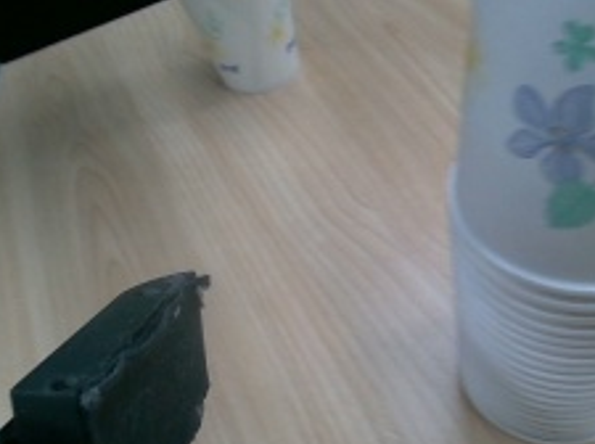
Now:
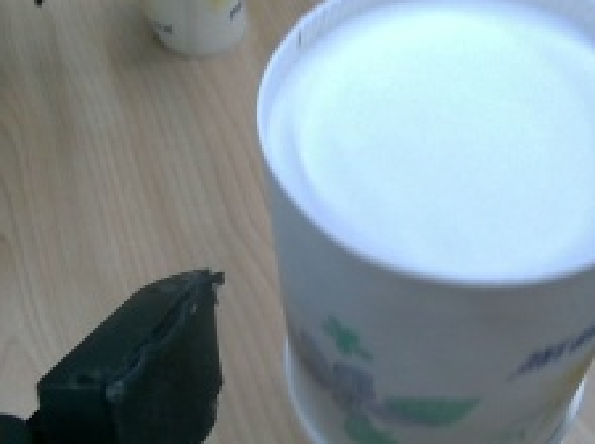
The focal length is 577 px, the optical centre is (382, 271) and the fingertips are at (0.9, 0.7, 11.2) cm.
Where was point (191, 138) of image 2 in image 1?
[269, 154]
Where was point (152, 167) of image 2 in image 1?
[239, 183]
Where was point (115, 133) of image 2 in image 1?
[199, 162]
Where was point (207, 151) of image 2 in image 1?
[287, 162]
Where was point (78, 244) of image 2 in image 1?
[184, 254]
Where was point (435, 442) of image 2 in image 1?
out of view
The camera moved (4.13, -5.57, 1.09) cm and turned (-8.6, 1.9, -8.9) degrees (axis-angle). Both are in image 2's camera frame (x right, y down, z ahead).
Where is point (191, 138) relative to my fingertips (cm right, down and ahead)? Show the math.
Same point in image 1: (269, 154)
Lens distortion: small
With the camera's turn undone = (269, 154) rotated by (8.6, -1.9, 8.9) degrees = (271, 41)
Parallax in y = 41 - 138 = -97 px
Pixels from centre = 41 - 271 = -230 px
Depth = (focal length * move down - pixels from centre * move ahead) / parallax = (577 * (-5.57) - (-230) * 1.09) / (-97) = (-3213.89 - (-250.7)) / (-97) = -2963.19 / (-97) = 30.5 cm
Right of the camera = (x - centre x) * depth / focal length = (191 - 382) * 30.5 / 577 = -10.1 cm
Down from the camera = (y - centre y) * depth / focal length = (138 - 271) * 30.5 / 577 = -7.0 cm
From the fingertips = (right, down, depth) - fingertips = (-10.1, -7.0, 30.5) - (0.9, 0.7, 11.2) = (-11.0, -7.7, 19.3) cm
Is that point where the fingertips would close? no
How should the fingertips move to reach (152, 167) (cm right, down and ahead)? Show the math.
Same point in image 1: (239, 183)
Lens distortion: small
With the camera's turn undone = (239, 183) rotated by (8.6, -1.9, 8.9) degrees = (236, 67)
Parallax in y = 67 - 167 = -100 px
Pixels from centre = 67 - 271 = -204 px
Depth = (focal length * move down - pixels from centre * move ahead) / parallax = (577 * (-5.57) - (-204) * 1.09) / (-100) = (-3213.89 - (-222.36)) / (-100) = -2991.53 / (-100) = 29.9 cm
Right of the camera = (x - centre x) * depth / focal length = (152 - 382) * 29.9 / 577 = -11.9 cm
Down from the camera = (y - centre y) * depth / focal length = (167 - 271) * 29.9 / 577 = -5.4 cm
From the fingertips = (right, down, depth) - fingertips = (-11.9, -5.4, 29.9) - (0.9, 0.7, 11.2) = (-12.8, -6.1, 18.7) cm
Is that point where the fingertips would close? no
